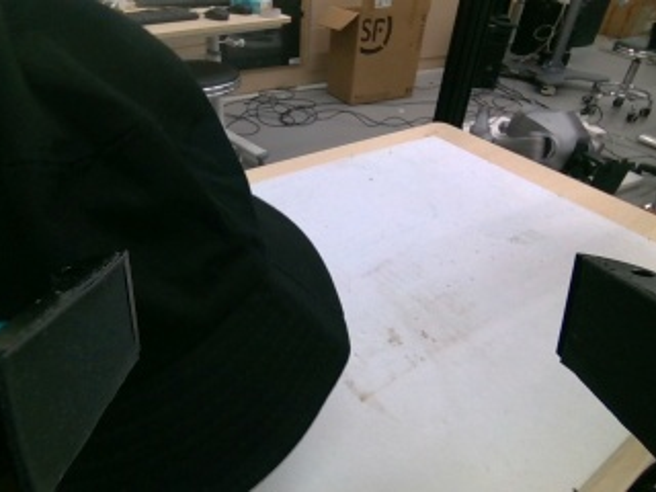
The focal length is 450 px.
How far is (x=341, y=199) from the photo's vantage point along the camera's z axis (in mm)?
626

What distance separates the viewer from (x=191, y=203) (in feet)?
0.582

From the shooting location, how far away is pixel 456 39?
60.00 inches

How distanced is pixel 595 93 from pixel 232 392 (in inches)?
145.30

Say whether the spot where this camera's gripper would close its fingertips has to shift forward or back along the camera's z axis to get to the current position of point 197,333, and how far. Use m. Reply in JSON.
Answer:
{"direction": "forward", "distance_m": 0.064}

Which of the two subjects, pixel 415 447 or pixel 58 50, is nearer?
pixel 58 50

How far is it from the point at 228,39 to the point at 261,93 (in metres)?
0.440

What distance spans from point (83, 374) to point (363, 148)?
73.2 centimetres

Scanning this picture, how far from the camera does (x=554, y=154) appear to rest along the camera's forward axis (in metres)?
2.011

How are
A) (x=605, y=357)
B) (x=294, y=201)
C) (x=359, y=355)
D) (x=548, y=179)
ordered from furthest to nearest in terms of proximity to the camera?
1. (x=548, y=179)
2. (x=294, y=201)
3. (x=359, y=355)
4. (x=605, y=357)

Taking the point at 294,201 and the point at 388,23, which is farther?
the point at 388,23

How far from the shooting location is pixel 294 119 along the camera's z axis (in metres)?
2.550

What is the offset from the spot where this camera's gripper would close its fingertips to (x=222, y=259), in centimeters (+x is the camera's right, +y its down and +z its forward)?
(-4.9, -0.2, 7.5)

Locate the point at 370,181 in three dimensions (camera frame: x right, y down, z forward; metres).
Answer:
(0.062, -0.097, 0.676)

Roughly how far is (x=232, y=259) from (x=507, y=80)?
3.871 m

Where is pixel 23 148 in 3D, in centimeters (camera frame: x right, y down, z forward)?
(-9.8, -3.1, 13.7)

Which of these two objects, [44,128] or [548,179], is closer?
[44,128]

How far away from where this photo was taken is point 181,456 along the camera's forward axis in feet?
0.559

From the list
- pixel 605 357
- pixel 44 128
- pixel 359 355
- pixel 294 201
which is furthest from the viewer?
pixel 294 201

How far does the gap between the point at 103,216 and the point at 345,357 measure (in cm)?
13.5

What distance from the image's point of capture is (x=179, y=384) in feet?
0.567

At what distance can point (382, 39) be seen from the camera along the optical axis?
2654 mm

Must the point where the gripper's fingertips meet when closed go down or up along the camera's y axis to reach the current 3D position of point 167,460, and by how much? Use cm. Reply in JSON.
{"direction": "down", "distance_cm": 7.5}

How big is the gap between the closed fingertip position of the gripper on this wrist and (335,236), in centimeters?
43.9

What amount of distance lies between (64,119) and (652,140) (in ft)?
10.528

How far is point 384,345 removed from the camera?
42.0 cm

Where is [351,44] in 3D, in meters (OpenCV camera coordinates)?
(0.135, -1.194, 2.636)
